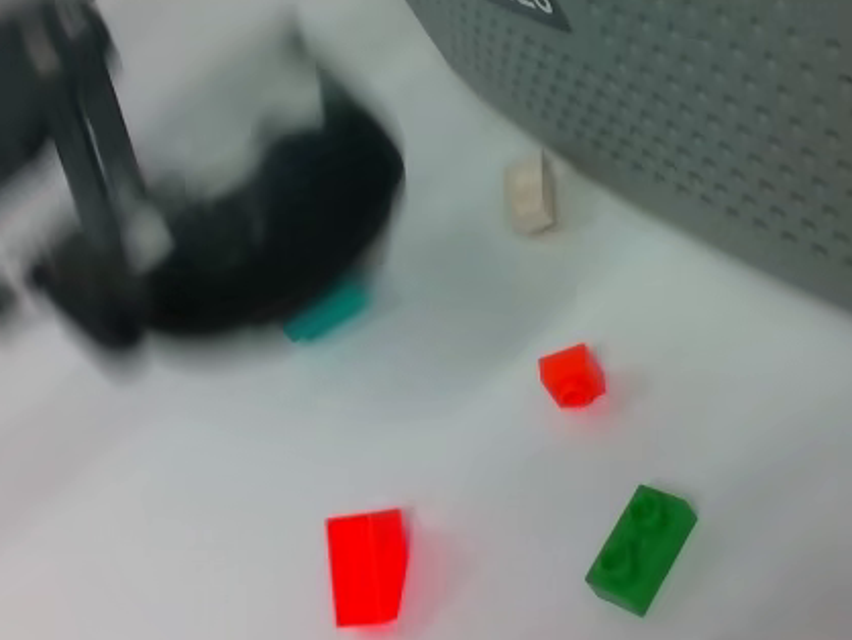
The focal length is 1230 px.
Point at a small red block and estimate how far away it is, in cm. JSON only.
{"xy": [367, 543], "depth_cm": 36.5}
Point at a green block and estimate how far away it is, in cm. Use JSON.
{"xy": [643, 547], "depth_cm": 33.4}
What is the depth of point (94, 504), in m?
0.463
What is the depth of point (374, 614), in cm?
35.8
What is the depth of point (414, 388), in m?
0.422
